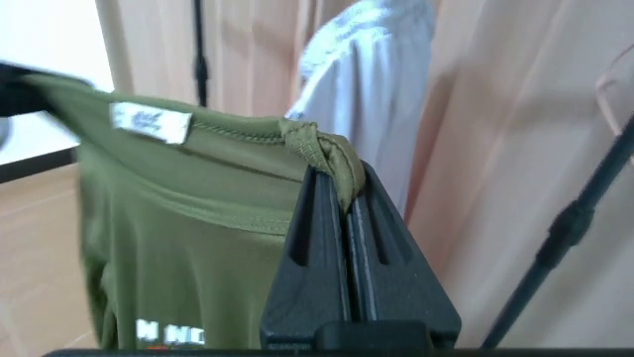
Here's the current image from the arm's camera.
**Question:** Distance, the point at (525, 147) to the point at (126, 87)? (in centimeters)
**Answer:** 139.6 centimeters

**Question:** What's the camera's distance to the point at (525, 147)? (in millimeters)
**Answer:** 607 millimeters

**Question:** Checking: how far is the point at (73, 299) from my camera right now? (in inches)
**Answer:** 41.2 inches

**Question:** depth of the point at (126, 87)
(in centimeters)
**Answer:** 129.4 centimeters

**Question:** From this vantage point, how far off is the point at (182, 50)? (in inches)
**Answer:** 38.8 inches

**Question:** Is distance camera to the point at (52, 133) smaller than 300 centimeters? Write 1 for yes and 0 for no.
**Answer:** 1

